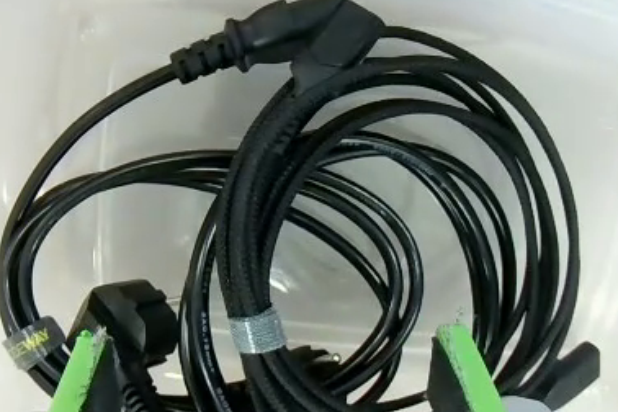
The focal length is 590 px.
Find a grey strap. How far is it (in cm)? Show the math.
Location: (260, 332)
Edge pixels: (233, 339), (282, 327)
Size in pixels = √((282 − 233)² + (339 − 327)²) = 50 px
Physical size ≈ 1.5 cm
Distance = focal length × physical size / size in pixels = 590 × 1.5 / 50 = 17.7 cm
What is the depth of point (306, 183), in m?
0.224
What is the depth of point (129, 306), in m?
0.210
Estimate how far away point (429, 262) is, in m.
0.253
